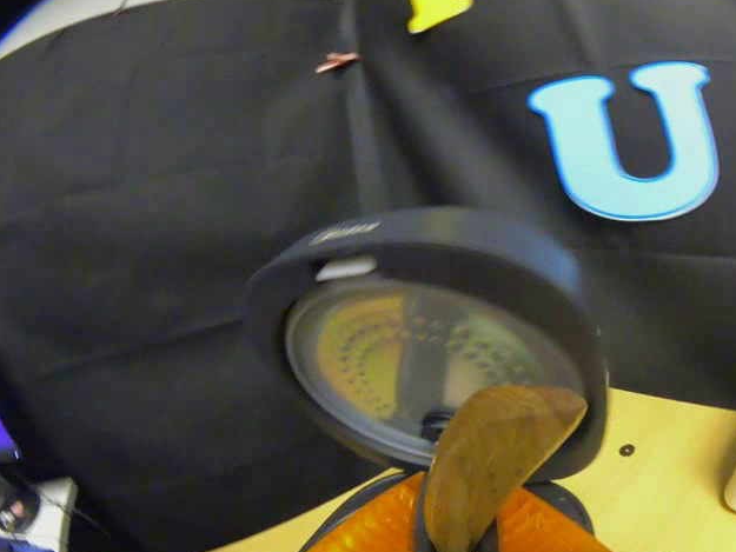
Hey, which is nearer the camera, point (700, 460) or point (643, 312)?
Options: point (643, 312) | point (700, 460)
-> point (700, 460)
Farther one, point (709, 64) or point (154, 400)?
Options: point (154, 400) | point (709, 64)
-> point (154, 400)
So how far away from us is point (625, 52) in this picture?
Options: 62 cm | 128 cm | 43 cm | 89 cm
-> 43 cm
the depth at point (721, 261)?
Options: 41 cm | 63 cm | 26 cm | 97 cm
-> 41 cm
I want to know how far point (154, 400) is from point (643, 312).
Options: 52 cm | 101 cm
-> 101 cm
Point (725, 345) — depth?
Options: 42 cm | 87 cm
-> 42 cm
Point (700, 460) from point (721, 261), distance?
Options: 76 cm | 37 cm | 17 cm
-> 37 cm
